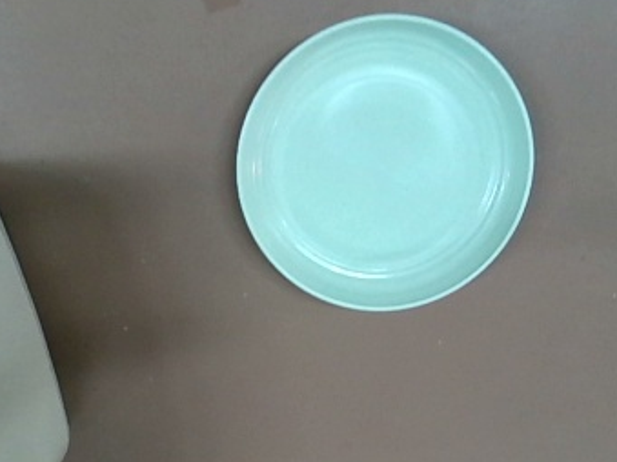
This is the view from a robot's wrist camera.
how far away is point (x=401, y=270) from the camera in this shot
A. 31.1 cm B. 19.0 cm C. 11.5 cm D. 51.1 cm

D

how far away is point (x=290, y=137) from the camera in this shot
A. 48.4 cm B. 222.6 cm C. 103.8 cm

A

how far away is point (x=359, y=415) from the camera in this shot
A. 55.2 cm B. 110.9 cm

A

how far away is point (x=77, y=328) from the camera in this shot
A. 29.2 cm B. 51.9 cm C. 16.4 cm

B

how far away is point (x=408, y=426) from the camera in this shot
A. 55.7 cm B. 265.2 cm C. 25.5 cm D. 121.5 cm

A

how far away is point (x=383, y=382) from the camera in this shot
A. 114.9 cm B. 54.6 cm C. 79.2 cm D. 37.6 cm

B

